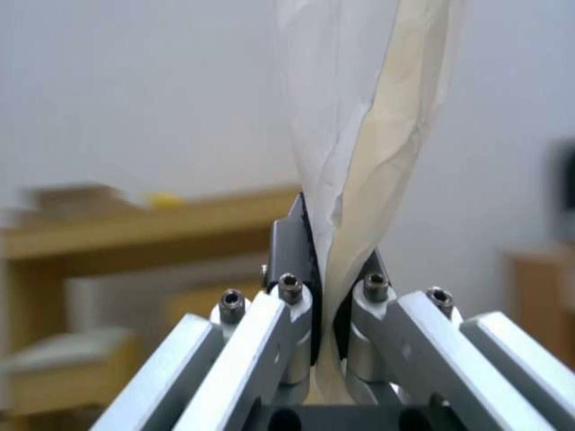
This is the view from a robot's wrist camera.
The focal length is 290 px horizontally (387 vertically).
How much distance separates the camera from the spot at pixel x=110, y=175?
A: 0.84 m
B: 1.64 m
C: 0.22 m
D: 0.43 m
B
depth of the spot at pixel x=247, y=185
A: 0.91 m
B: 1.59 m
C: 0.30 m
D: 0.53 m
B
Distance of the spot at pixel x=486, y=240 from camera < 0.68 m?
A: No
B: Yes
A
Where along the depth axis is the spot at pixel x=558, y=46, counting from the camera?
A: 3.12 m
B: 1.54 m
B
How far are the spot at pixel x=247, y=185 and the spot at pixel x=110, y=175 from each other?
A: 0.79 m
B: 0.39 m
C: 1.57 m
A
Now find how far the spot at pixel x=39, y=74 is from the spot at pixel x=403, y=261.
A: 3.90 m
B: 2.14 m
B
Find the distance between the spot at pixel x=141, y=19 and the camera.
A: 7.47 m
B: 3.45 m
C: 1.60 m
C
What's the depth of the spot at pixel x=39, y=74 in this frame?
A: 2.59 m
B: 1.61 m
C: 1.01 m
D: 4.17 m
B
